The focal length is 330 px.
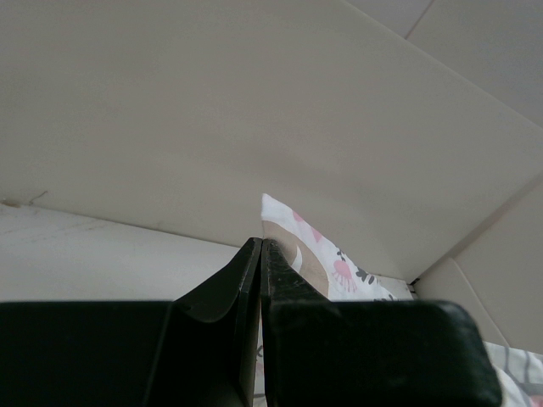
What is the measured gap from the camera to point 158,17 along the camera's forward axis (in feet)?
1.48

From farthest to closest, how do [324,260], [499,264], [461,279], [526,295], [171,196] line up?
[461,279], [499,264], [526,295], [171,196], [324,260]

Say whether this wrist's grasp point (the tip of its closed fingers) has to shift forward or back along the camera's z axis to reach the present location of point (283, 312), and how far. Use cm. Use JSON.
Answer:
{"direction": "back", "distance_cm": 11.6}

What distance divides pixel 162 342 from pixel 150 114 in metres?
0.58

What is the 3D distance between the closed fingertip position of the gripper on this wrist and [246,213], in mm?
600

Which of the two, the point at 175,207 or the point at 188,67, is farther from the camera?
the point at 175,207

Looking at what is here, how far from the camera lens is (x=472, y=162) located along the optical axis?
2.437ft

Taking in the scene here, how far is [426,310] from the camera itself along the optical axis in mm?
34

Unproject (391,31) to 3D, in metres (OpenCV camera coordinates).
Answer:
(0.185, -0.277, 0.516)

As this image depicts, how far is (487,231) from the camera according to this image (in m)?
0.91

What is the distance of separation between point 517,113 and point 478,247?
0.40 metres

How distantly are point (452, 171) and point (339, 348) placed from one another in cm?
83.2

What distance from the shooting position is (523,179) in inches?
31.83

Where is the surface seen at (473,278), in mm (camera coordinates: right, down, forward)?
(556, 196, 915)

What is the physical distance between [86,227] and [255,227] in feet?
1.17

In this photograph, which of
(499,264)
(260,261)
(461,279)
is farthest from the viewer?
(461,279)

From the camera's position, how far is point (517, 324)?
2.606ft

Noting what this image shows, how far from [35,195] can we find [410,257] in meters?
0.93

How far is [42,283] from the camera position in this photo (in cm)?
55.7

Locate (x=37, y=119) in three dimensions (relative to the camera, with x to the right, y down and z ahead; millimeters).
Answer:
(-379, -143, 527)

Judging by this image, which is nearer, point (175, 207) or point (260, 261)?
point (260, 261)

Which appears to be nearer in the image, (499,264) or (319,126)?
(319,126)

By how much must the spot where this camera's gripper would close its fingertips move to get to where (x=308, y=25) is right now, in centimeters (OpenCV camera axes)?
(5.7, -28.6, 33.5)

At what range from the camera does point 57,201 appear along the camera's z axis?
64.3 cm

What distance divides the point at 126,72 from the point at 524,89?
72.6 centimetres

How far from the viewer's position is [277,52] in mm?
507

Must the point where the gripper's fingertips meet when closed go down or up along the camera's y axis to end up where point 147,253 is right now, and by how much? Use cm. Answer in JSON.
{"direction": "down", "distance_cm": 7.7}
